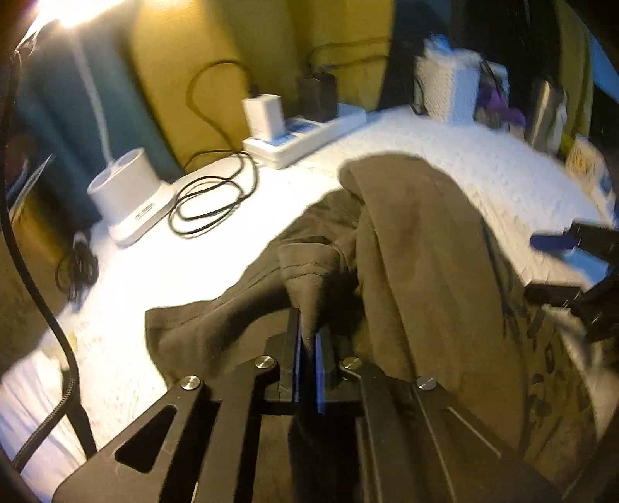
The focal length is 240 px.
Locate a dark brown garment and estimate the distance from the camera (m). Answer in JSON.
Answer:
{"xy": [418, 252], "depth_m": 0.130}

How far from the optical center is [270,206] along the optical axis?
23.1 cm

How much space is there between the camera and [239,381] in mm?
68

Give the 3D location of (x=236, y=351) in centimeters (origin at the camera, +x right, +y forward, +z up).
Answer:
(-4.3, 13.1, -5.6)

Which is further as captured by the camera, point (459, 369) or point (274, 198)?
point (274, 198)

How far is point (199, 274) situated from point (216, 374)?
9.1 cm

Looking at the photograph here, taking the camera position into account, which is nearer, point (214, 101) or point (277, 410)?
point (277, 410)

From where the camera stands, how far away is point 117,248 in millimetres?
220

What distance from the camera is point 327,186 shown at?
24.0cm

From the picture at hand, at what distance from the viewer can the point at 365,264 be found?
0.138m

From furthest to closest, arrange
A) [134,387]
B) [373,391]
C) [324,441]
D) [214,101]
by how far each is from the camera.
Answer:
[214,101], [134,387], [324,441], [373,391]

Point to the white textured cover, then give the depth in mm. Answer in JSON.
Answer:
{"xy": [464, 163], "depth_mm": 251}

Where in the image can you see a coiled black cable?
[212,201]

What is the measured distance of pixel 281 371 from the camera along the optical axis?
0.076 m

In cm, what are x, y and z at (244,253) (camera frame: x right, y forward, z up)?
(-5.3, 19.6, 0.3)

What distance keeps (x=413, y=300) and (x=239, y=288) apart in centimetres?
10.4

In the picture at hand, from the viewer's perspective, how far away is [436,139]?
0.292 m

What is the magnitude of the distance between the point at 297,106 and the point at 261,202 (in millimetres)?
185

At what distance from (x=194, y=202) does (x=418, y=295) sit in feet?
0.805

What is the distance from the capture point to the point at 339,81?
299 millimetres
